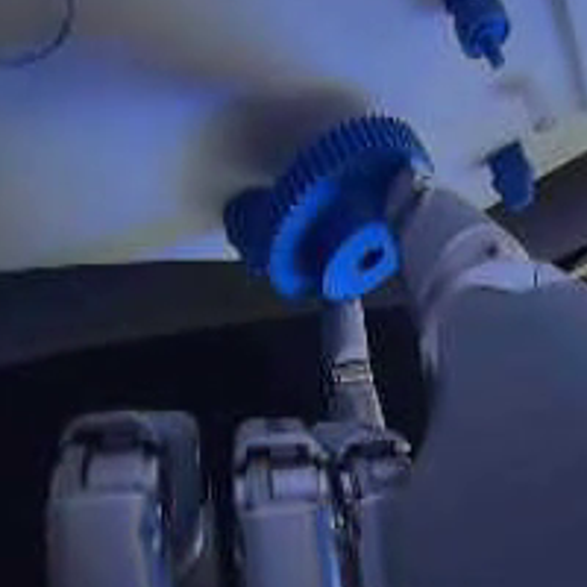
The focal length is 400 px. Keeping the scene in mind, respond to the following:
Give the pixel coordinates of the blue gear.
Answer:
(338, 206)

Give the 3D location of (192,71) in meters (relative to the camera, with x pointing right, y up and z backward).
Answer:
(-0.027, 0.044, -0.098)

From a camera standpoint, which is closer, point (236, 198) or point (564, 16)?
point (564, 16)

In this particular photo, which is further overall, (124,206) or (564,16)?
(124,206)

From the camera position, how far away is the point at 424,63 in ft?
0.376

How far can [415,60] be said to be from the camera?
11.3 cm

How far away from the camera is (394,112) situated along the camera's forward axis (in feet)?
0.439

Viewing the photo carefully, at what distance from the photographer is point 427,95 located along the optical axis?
0.424ft

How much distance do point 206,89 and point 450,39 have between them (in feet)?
0.230

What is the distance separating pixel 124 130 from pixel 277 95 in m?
0.042

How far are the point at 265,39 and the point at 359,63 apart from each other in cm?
2.9

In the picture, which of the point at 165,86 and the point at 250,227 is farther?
the point at 250,227

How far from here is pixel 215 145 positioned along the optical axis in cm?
12.5

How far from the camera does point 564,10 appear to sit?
90 millimetres

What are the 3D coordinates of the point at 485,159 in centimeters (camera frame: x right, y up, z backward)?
(9.0, 5.6, -17.8)

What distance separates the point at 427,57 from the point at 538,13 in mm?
37

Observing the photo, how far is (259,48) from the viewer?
0.323 ft

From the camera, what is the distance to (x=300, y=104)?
0.395 ft
